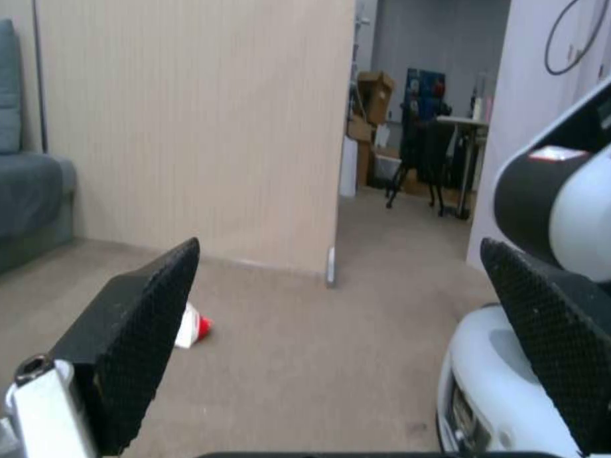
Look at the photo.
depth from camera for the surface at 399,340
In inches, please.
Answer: 41.5 in.
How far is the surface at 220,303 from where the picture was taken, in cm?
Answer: 111.4 cm.
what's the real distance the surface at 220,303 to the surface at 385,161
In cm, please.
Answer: 311.9 cm.
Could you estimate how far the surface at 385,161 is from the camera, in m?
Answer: 3.855 m.
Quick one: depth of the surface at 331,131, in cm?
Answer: 135.7 cm.
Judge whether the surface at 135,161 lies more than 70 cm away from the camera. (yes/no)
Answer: Yes.
